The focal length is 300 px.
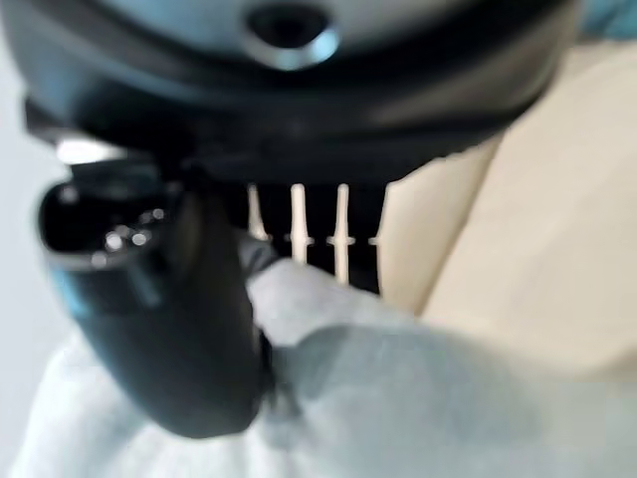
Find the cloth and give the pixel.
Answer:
[377, 398]

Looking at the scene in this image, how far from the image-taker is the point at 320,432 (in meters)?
0.095

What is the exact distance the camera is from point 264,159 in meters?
0.062

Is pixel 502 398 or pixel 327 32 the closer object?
pixel 327 32

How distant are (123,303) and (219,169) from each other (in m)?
0.033

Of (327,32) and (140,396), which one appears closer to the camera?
(327,32)

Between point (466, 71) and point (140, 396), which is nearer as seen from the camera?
point (466, 71)

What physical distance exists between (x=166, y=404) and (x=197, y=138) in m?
0.064

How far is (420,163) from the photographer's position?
0.215 ft

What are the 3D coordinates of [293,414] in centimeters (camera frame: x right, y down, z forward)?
(-0.8, 5.3, 9.6)

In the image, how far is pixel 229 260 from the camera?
0.235 feet

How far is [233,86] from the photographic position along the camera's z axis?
0.046m

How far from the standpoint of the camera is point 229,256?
72 mm

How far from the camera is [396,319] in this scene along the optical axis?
0.103 meters

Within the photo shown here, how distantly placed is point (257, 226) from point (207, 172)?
0.065 metres

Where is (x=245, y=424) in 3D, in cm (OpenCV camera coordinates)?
(-2.2, 5.4, 9.2)

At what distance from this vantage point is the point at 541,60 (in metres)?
0.053

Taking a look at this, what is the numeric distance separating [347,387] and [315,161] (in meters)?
0.071
